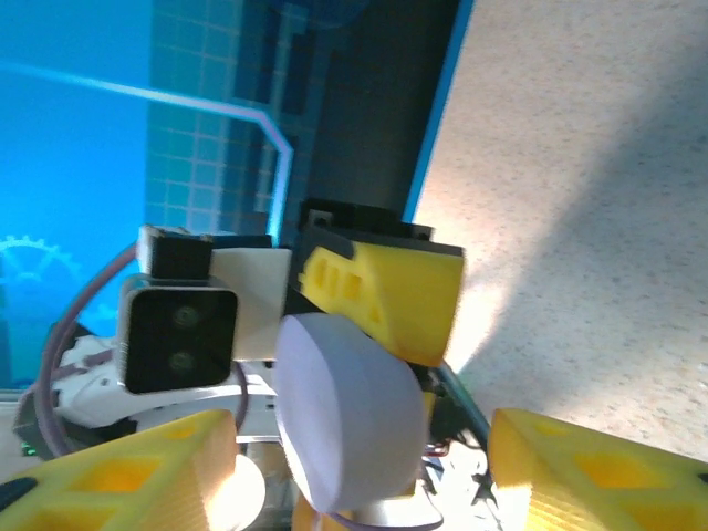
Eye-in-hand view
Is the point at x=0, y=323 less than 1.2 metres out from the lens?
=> Yes
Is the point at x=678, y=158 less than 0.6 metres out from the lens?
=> Yes
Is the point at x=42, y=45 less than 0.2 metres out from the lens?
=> No
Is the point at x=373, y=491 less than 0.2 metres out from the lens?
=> Yes
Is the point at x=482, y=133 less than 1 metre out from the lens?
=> Yes
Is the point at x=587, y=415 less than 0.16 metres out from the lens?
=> No
